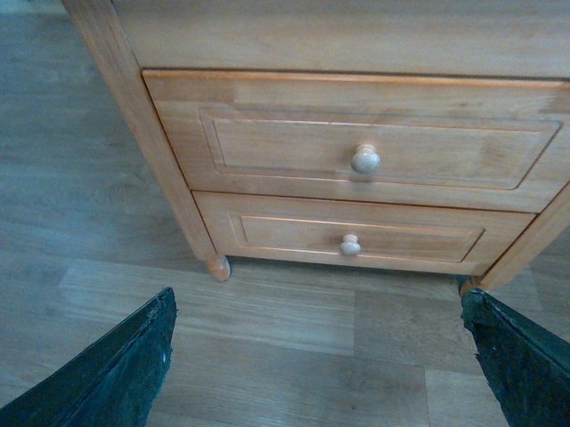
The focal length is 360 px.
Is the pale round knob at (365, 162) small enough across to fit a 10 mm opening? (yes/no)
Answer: No.
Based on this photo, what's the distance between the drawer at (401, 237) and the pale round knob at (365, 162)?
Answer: Roughly 160 mm in a straight line.
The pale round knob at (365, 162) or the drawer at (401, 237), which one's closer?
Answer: The pale round knob, I think.
